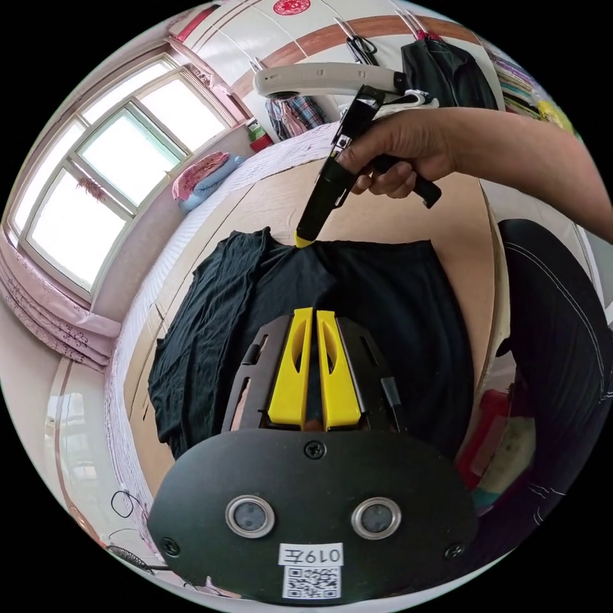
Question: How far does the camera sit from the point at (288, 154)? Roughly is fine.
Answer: 1.02 m.

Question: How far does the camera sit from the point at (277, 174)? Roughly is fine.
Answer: 0.76 m.

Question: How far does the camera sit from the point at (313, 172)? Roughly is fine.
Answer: 0.57 m.

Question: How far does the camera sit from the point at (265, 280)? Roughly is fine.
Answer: 0.39 m.

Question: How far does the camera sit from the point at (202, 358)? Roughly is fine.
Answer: 0.39 m.

